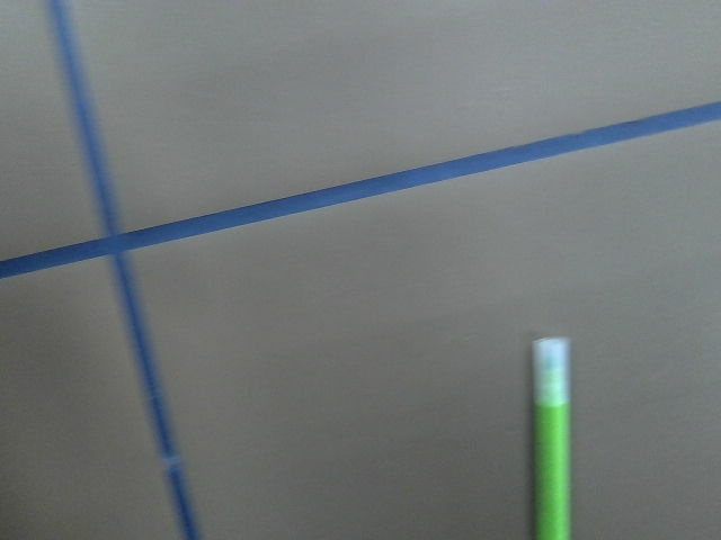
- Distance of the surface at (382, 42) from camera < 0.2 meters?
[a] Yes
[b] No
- b
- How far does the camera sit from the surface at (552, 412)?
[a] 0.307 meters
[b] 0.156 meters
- a
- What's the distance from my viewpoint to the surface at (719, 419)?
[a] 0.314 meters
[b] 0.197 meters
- a
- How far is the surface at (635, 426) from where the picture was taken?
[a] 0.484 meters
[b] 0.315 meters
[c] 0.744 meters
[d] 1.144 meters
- b
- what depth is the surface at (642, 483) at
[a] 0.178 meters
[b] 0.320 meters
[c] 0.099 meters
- b
